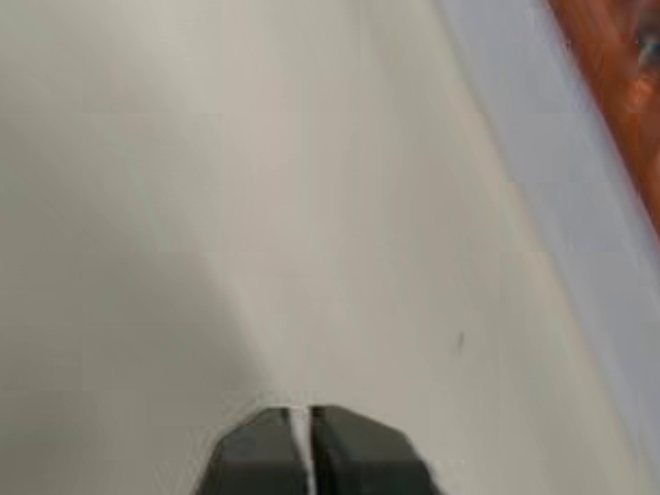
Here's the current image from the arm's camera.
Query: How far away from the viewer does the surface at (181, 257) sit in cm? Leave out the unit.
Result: 13.8
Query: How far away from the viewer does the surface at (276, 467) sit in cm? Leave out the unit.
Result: 7.8
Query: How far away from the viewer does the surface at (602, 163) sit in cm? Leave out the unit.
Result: 17.1
